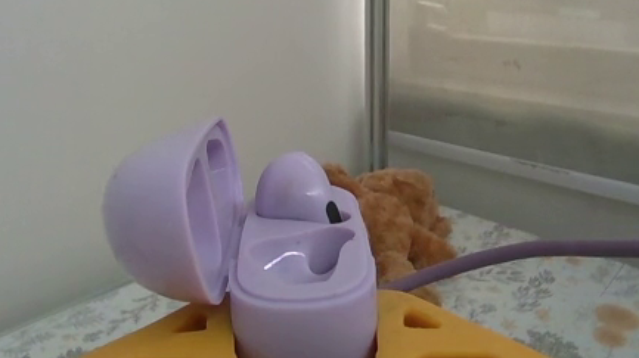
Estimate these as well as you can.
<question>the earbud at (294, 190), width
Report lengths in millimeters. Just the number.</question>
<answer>13</answer>
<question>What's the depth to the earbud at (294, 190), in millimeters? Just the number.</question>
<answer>101</answer>
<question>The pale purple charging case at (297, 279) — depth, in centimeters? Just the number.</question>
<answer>8.6</answer>
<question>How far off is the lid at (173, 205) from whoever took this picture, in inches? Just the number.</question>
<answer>3.0</answer>
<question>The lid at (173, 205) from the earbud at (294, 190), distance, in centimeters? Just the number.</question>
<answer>2.9</answer>
